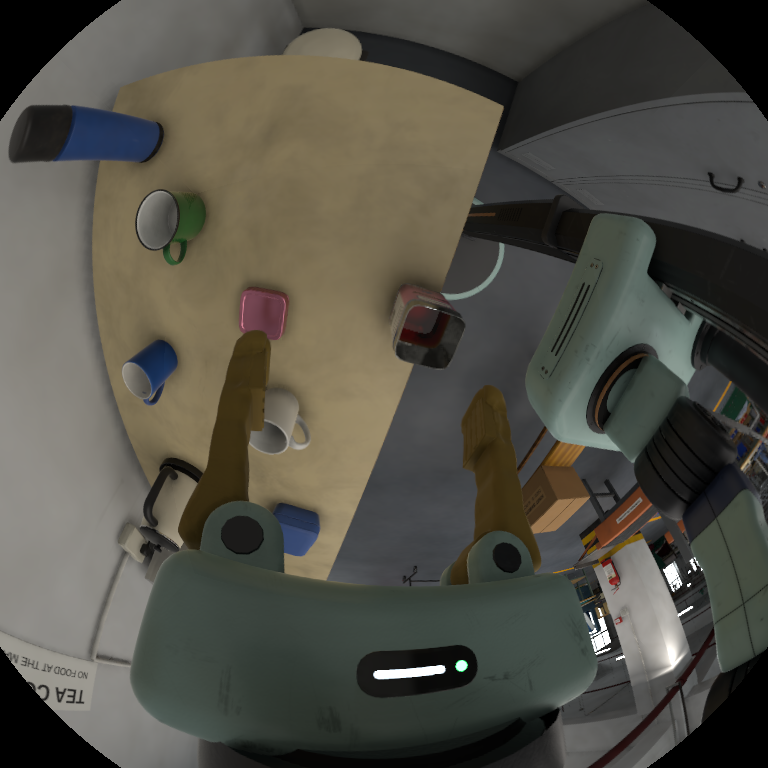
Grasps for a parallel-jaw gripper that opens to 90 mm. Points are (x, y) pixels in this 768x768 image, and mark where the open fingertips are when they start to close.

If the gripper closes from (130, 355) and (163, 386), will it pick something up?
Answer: Yes

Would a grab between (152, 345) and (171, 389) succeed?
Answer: No

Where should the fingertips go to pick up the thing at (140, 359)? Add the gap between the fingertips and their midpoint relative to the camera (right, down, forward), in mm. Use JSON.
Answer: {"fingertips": [[132, 352], [159, 390]], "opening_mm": 90, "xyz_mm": [-433, -22, 381]}

